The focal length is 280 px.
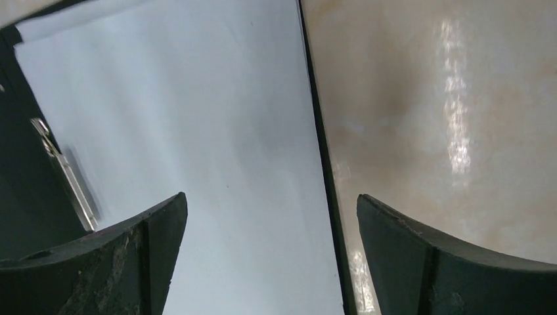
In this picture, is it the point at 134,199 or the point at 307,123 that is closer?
the point at 307,123

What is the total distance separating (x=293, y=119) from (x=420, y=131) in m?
0.072

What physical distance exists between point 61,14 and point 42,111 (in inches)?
3.48

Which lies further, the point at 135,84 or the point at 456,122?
the point at 135,84

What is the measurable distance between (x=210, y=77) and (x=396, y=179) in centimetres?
13.2

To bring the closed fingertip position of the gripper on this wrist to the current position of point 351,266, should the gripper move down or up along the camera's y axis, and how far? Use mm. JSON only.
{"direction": "down", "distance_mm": 57}

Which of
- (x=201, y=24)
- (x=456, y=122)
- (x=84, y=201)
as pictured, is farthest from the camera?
(x=84, y=201)

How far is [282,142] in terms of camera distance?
0.184m

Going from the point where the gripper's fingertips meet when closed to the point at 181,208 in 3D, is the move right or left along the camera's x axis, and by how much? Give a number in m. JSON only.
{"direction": "left", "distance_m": 0.044}

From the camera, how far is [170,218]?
0.123 metres

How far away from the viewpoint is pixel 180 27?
17.5 cm

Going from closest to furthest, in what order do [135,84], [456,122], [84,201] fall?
[456,122]
[135,84]
[84,201]

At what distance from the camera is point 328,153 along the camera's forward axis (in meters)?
0.177

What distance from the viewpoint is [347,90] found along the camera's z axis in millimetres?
160

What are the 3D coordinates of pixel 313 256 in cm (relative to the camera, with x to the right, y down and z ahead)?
(2.6, 7.2, 21.1)

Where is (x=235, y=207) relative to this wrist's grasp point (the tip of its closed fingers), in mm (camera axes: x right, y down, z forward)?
(-29, 16, 66)

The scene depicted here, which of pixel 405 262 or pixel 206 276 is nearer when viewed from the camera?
pixel 405 262

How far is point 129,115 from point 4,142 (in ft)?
0.543

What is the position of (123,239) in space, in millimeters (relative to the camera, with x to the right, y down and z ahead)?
(-47, 24, 86)

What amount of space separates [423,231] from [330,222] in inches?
4.10

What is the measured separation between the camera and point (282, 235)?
21.2cm

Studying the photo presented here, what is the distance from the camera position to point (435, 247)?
0.080 m

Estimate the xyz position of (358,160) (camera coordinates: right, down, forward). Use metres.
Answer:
(0.048, 0.001, 0.173)

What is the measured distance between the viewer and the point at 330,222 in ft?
0.643

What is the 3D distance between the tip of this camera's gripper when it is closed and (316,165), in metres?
0.047

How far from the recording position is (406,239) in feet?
0.303

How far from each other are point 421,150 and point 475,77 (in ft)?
0.147
